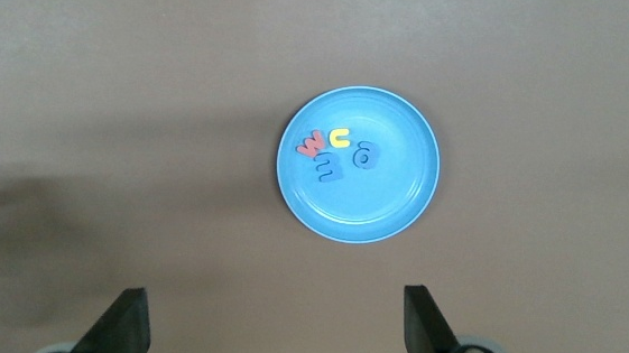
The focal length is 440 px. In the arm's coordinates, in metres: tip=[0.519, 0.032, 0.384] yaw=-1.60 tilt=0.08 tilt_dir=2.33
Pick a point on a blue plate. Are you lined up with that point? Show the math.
Blue plate: pixel (387, 207)
Going straight down, the gripper lands at: (311, 130)
Gap right in the image: about 0.095 m
Gap up in the image: about -0.100 m
Image right, in the arm's axes = (cos(yaw), sin(yaw)) = (cos(-1.60), sin(-1.60)) = (-0.029, -1.000)
Image up, in the arm's axes = (-sin(yaw), cos(yaw)) = (1.000, -0.029)
Move = gap right * image right + gap up * image up = 0.095 * (-0.029, -1.000) + (-0.100) * (1.000, -0.029) = (-0.103, -0.092) m
Target = tip + move = (0.519, 0.032) + (-0.103, -0.092) = (0.416, -0.060) m
Length of the move = sqrt((-0.103)^2 + (-0.092)^2) = 0.138 m
Lined up (within 0.02 m)? 0.138 >= 0.02, so no
